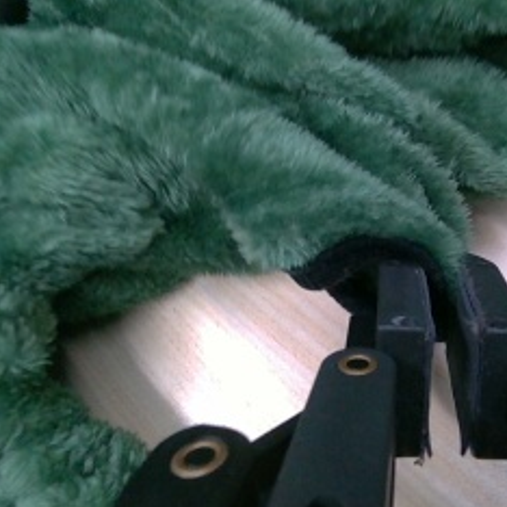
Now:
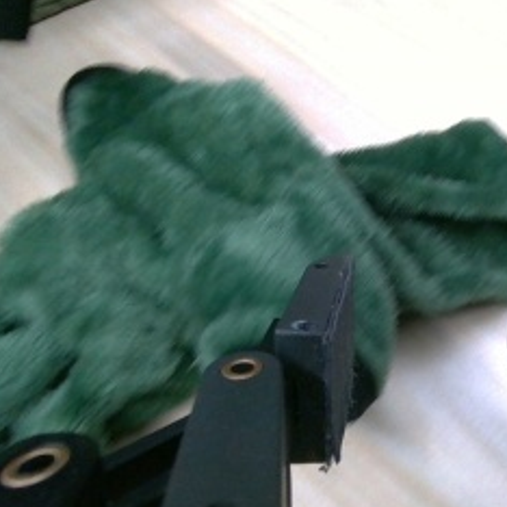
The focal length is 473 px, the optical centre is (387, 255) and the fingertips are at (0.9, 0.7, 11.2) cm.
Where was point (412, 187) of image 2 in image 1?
out of view
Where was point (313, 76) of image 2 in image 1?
out of view
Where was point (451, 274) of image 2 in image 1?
out of view
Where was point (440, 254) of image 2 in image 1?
out of view
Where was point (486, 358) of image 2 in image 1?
out of view
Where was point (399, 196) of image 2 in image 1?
[444, 8]
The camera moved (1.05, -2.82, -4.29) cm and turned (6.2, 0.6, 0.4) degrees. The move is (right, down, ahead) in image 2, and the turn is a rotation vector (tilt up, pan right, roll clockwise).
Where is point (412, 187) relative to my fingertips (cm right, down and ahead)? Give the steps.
In image 1: out of view, so can't triangulate
Depth ≈ 17.5 cm
Right of the camera = (x − centre x) × depth / focal length = (412 − 387) × 17.5 / 473 = 0.9 cm
Down from the camera = (y − centre y) × depth / focal length = (187 − 255) × 17.5 / 473 = -2.5 cm
From the fingertips = (right, down, depth) − fingertips = (0.9, -2.5, 17.5) − (0.9, 0.7, 11.2) = (0.0, -3.2, 6.3) cm
Between the fingers? no
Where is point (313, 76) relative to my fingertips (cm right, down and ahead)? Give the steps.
In image 1: out of view, so can't triangulate
Depth ≈ 26.3 cm
Right of the camera = (x − centre x) × depth / focal length = (313 − 387) × 26.3 / 473 = -4.1 cm
Down from the camera = (y − centre y) × depth / focal length = (76 − 255) × 26.3 / 473 = -10.0 cm
From the fingertips = (right, down, depth) − fingertips = (-4.1, -10.0, 26.3) − (0.9, 0.7, 11.2) = (-5.0, -10.7, 15.1) cm
Between the fingers? no
